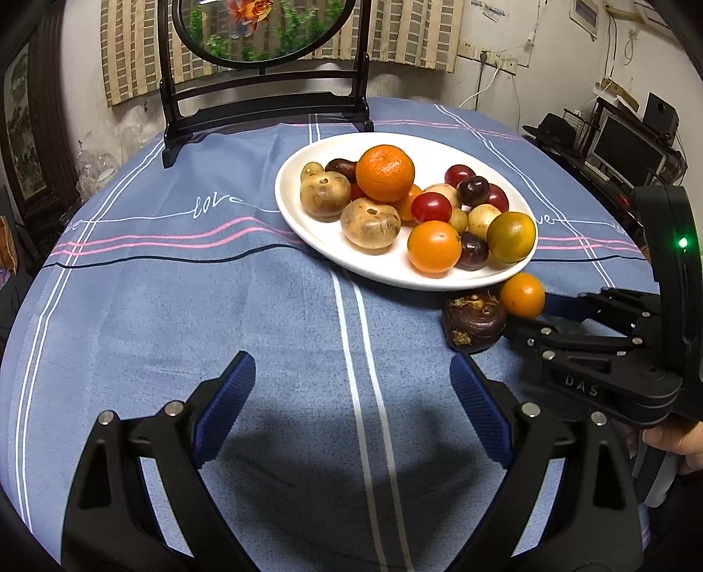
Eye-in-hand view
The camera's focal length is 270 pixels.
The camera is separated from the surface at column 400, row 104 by 51.9 centimeters.
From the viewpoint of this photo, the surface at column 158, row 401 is 12.3 centimeters away.
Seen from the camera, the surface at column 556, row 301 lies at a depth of 16.5 centimeters.
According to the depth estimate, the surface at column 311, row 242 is 17.5 centimeters from the camera.
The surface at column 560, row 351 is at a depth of 10.2 centimeters.
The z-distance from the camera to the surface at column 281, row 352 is 15.6 centimeters.
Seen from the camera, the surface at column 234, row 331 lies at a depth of 16.2 centimeters.
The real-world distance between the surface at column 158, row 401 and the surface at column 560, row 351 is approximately 22.9 centimeters.
